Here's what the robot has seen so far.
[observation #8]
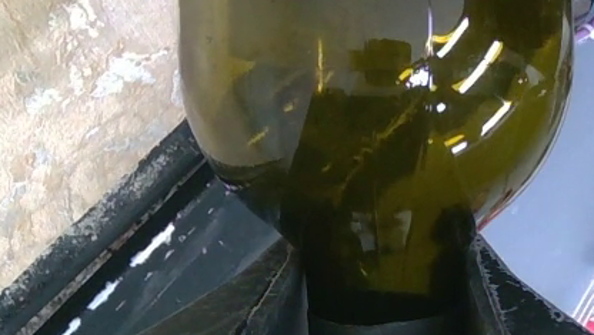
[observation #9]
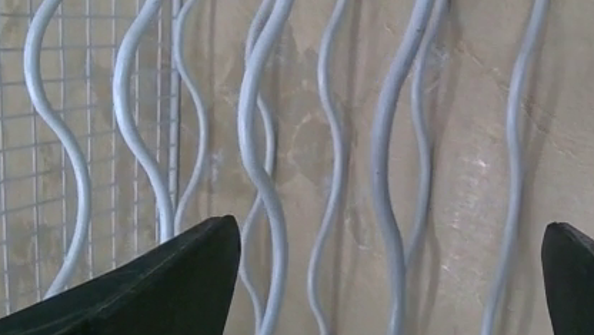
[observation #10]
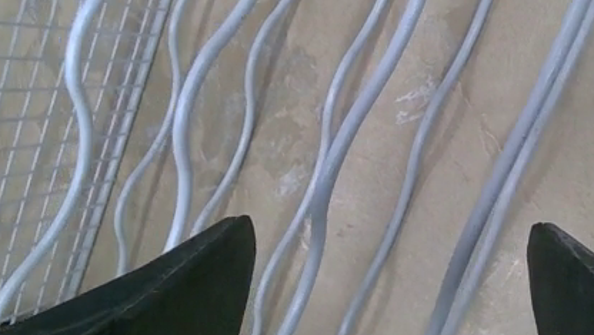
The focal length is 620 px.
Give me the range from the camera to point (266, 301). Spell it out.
twelve inches
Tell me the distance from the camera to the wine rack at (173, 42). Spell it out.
eleven inches
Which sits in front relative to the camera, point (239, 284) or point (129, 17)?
point (239, 284)
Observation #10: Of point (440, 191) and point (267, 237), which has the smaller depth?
point (440, 191)
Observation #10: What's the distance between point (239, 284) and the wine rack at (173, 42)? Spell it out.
six inches
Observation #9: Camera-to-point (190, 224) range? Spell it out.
fourteen inches
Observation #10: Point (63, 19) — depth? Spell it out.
thirteen inches
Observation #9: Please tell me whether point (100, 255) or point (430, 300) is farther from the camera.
point (100, 255)
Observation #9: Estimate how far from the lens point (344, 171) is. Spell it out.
eleven inches
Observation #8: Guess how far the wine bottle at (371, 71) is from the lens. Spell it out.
three inches
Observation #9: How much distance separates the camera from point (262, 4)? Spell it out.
eleven inches
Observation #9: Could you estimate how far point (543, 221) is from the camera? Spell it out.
nine inches
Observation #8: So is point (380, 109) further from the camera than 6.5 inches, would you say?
no
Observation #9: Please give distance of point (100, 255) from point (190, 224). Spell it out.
three inches
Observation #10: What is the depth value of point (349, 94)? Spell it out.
eleven inches
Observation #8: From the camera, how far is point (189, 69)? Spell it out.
four inches
